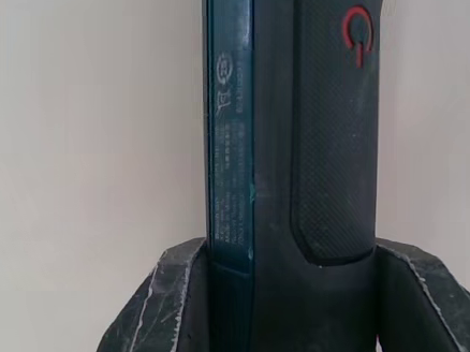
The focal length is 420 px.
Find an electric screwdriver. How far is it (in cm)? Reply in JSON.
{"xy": [292, 14], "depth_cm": 6.9}
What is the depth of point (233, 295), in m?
0.079
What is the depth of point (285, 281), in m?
0.075
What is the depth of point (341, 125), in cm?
7.5
